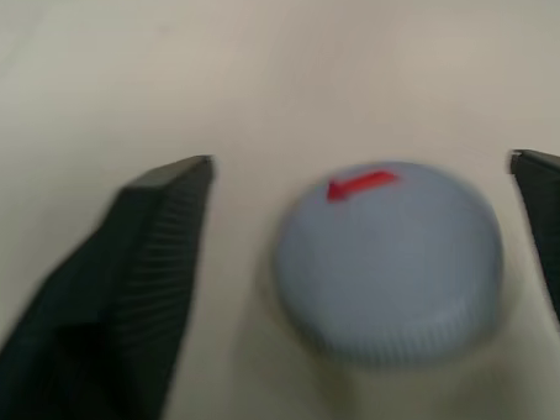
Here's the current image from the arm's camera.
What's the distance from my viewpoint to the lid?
Approximately 0.092 m.

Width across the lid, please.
Approximately 0.045 m.

